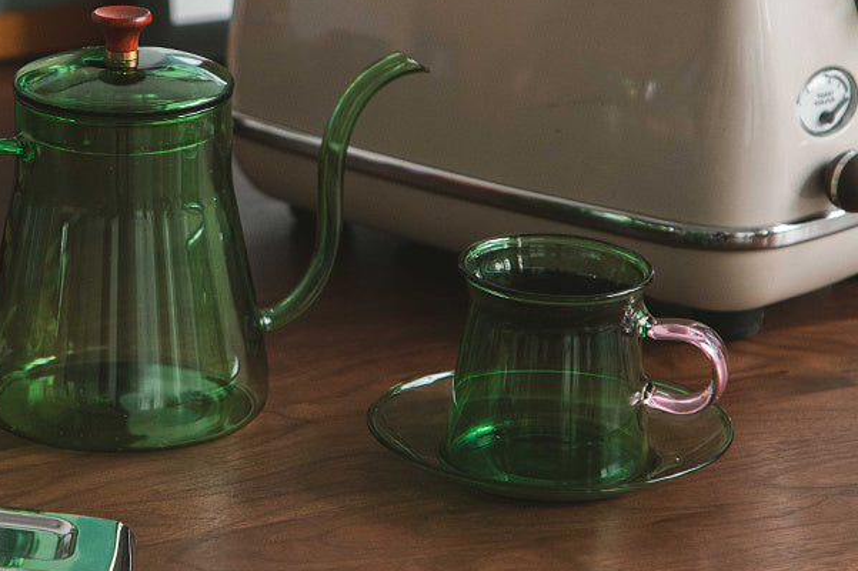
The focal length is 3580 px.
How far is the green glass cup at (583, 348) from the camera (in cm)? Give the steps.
Edges: (454, 367), (728, 366)
Physical size ≈ 10.1 cm
Size in the image = sqrt((728 - 454)^2 + (367 - 366)^2) = 274 px
Distance = focal length * physical size / size in the image = 3580 * 10.1 / 274 = 132.0 cm
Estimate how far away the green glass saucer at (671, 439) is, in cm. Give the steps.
Edges: (366, 416), (715, 460)
Physical size ≈ 13.3 cm
Size in the image = sqrt((715 - 366)^2 + (460 - 416)^2) = 352 px
Distance = focal length * physical size / size in the image = 3580 * 13.3 / 352 = 135.3 cm
